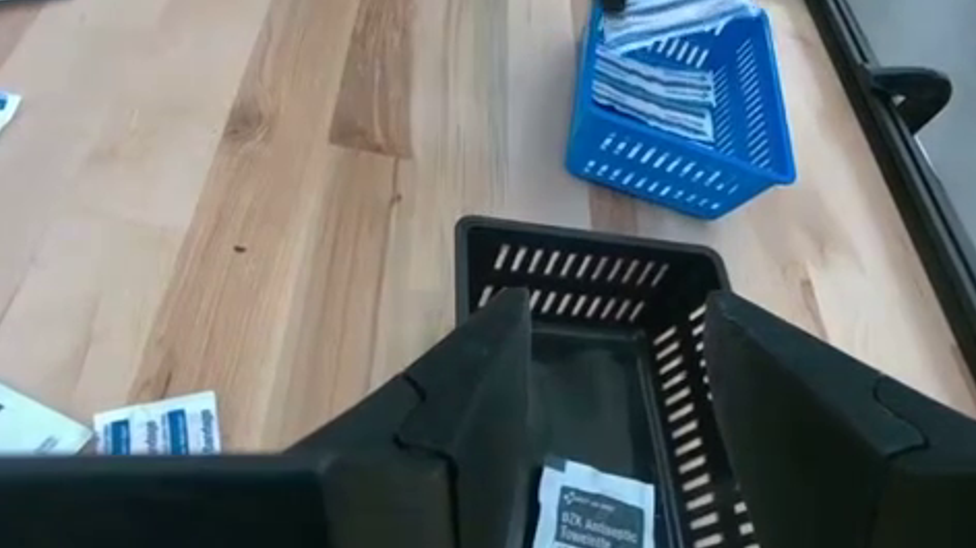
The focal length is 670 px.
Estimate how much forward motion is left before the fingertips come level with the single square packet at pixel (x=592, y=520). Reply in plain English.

8.9 centimetres from the fingertips.

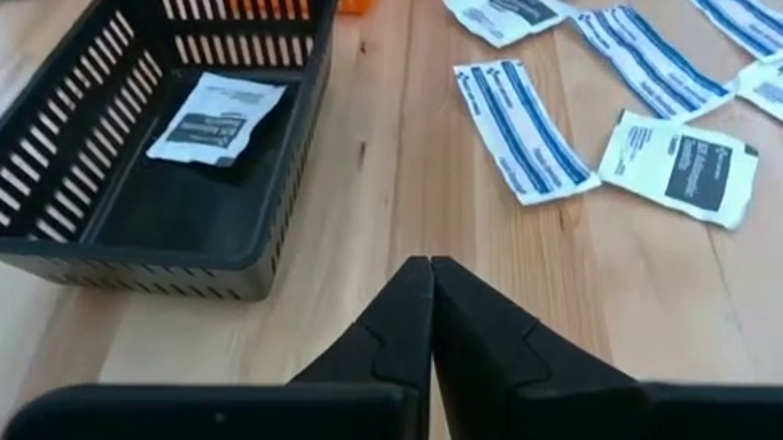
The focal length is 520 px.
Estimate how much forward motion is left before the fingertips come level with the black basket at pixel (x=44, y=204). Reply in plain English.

9.0 centimetres from the fingertips.

